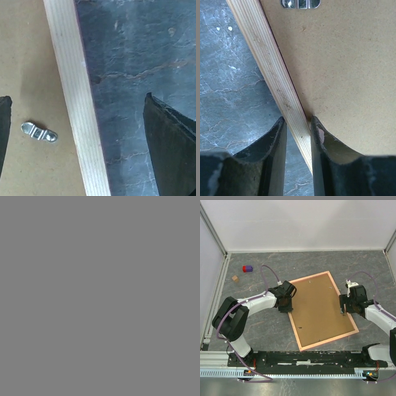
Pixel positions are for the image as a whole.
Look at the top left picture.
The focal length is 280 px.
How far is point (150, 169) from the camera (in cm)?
19.1
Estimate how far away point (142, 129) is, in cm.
18.3
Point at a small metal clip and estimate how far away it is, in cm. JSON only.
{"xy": [39, 132], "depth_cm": 18.1}
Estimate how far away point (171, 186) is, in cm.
10.5
